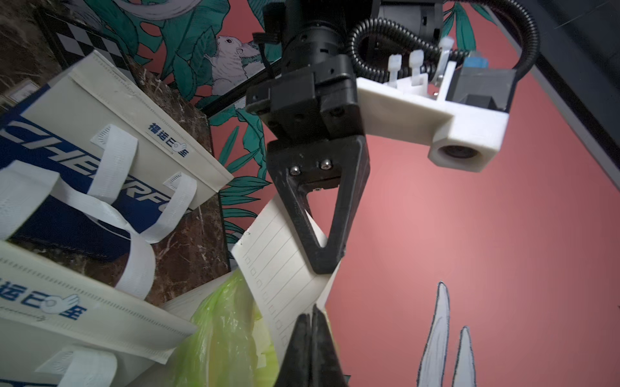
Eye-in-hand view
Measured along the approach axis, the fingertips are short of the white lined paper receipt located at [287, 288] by 4.0 centimeters.
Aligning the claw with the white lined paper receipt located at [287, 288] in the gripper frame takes 1.4 centimeters left and 2.4 centimeters down.
